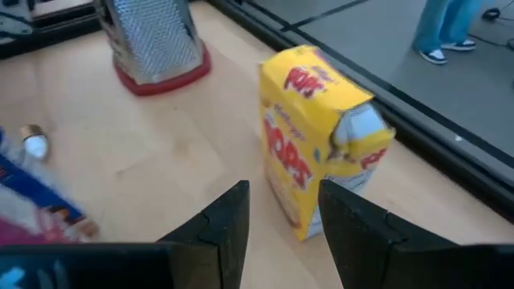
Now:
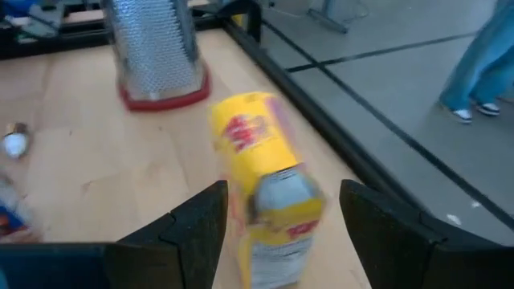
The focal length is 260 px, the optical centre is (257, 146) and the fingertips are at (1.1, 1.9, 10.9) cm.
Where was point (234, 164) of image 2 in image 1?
[308, 109]
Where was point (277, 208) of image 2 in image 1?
[356, 139]
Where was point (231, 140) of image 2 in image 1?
[296, 89]
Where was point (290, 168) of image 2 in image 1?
[364, 103]
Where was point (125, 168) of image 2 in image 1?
[153, 151]
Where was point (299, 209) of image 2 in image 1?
[374, 137]
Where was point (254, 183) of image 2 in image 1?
[335, 120]
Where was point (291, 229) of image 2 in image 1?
[365, 158]
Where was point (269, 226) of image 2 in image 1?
[346, 159]
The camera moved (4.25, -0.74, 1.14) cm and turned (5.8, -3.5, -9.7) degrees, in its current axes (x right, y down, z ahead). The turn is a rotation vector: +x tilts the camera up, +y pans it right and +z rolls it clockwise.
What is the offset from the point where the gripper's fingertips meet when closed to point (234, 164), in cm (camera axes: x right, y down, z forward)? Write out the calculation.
Match in image 1: (308, 109)
Lens distortion: small
Corrected for the turn = (308, 109) rotated by (-5.8, 3.5, 9.7) degrees = (328, 146)
Disparity in x = 328 − 234 = 94 px
Pixels from centre = 328 − 257 = 71 px
Depth = (focal length × move right − pixels from centre × move ahead) / disparity = (260 × 4.25 − 71 × 1.14) / 94 = (1105 − 80.94) / 94 = 1024.06 / 94 = 10.9 cm
Right of the camera = (x − centre x) × depth / focal length = (234 − 257) × 10.9 / 260 = -1.0 cm
Down from the camera = (y − centre y) × depth / focal length = (164 − 146) × 10.9 / 260 = 0.8 cm
Offset = (right, down, depth) − fingertips = (-1.0, 0.8, 10.9) − (1.1, 1.9, 10.9) = (-2.1, -1.1, 0.0) cm
Between the fingers? maybe
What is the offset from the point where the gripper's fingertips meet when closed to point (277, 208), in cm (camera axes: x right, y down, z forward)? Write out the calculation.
Match in image 1: (356, 139)
Lens distortion: small
Corrected for the turn = (356, 139) rotated by (-5.8, 3.5, 9.7) degrees = (373, 184)
Disparity in x = 373 − 277 = 96 px
Pixels from centre = 373 − 257 = 116 px
Depth = (focal length × move right − pixels from centre × move ahead) / disparity = (260 × 4.25 − 116 × 1.14) / 96 = (1105 − 132.24) / 96 = 972.76 / 96 = 10.1 cm
Right of the camera = (x − centre x) × depth / focal length = (277 − 257) × 10.1 / 260 = 0.8 cm
Down from the camera = (y − centre y) × depth / focal length = (208 − 146) × 10.1 / 260 = 2.4 cm
Offset = (right, down, depth) − fingertips = (0.8, 2.4, 10.1) − (1.1, 1.9, 10.9) = (-0.3, 0.5, -0.8) cm
Between the fingers? yes
